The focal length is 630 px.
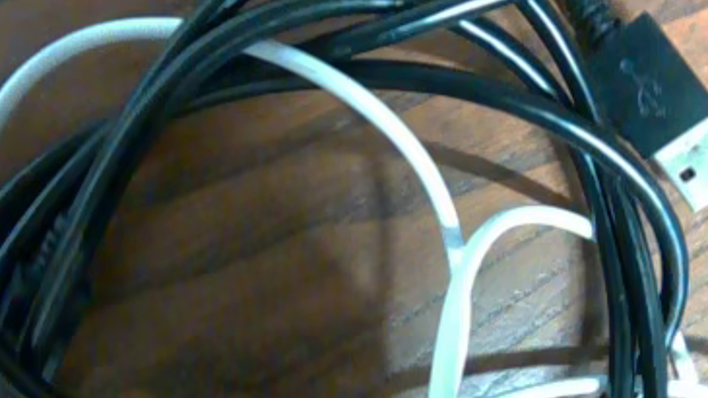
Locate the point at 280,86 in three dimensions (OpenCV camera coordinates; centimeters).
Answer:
(-1.1, -1.8, 10.4)

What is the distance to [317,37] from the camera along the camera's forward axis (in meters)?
0.102

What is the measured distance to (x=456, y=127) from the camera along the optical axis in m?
0.114

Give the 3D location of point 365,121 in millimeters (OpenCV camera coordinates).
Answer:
(2, -13, 113)

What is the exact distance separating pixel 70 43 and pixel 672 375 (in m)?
0.122

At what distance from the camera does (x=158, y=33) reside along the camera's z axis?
4.19 inches

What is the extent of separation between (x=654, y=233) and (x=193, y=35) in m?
0.083

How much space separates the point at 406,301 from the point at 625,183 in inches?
1.69

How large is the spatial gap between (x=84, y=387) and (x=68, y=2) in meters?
0.063

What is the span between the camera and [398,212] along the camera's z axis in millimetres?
113

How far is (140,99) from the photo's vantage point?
95mm

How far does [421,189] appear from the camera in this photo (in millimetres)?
113

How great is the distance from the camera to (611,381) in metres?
0.106

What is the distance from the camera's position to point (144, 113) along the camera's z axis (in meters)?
0.095

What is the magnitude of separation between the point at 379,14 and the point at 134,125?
40 millimetres

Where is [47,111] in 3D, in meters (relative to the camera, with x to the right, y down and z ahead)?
(-0.049, -0.014, 0.109)

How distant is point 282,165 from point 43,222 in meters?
0.038

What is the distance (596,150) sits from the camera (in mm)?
101
